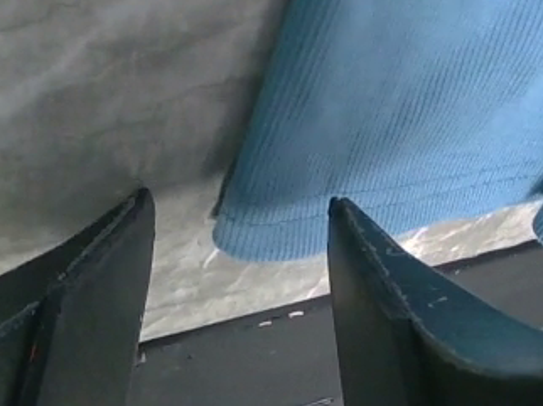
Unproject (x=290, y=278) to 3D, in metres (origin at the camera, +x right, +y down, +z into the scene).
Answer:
(0.006, 0.022, 0.202)

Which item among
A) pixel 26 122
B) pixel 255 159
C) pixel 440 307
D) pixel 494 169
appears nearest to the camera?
pixel 440 307

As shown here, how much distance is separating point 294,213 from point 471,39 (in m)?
0.058

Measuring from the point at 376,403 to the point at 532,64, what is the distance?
105mm

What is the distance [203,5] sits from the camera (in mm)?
119

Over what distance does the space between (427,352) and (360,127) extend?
0.090 metres

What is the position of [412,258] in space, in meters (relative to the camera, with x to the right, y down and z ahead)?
(0.022, 0.009, 0.107)

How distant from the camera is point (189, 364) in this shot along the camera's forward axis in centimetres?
21.1

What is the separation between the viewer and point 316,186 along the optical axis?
0.158m

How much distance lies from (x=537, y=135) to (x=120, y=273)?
12.5 cm

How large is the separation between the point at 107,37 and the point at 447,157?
97 millimetres

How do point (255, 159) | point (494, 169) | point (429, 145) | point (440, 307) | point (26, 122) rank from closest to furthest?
point (440, 307) < point (26, 122) < point (255, 159) < point (429, 145) < point (494, 169)

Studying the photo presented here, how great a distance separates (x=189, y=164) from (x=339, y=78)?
39 millimetres

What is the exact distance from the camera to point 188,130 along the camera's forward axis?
5.52 inches

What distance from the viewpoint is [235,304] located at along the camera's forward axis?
0.200 metres

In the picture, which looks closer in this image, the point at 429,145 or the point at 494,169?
the point at 429,145

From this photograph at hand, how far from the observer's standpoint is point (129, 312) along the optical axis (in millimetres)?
128

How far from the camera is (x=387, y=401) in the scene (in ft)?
0.265

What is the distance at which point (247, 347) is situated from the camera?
0.219 m

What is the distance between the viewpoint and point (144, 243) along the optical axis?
0.140 m

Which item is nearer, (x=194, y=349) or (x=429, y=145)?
(x=429, y=145)

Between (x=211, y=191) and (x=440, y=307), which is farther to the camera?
(x=211, y=191)

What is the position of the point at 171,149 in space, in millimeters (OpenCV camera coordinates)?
(-22, -12, 142)
